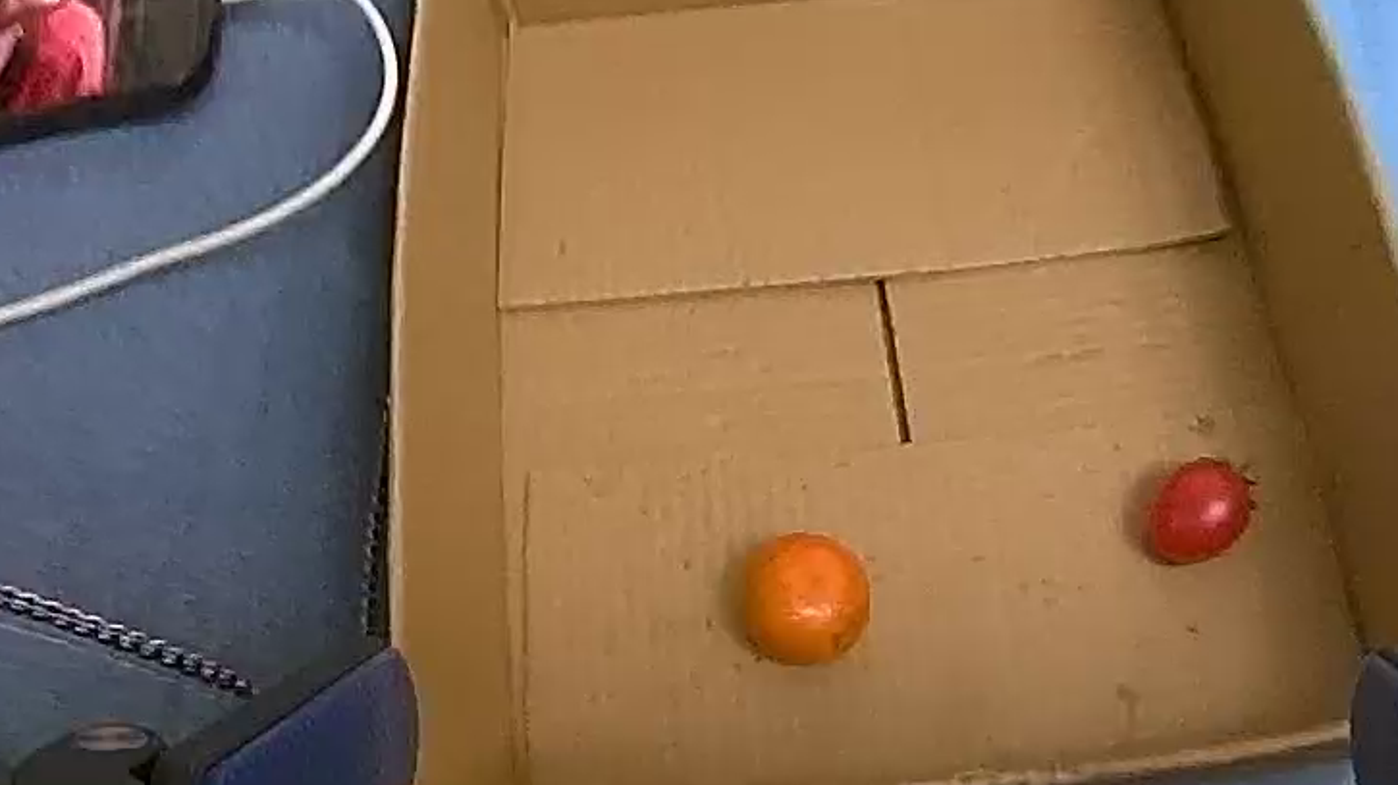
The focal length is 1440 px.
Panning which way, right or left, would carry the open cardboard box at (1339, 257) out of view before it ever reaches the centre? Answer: left
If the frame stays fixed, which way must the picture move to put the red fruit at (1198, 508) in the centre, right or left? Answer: left
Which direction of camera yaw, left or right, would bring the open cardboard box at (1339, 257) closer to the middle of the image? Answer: right
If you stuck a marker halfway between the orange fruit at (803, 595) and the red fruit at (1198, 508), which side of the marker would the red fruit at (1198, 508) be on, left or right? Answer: right
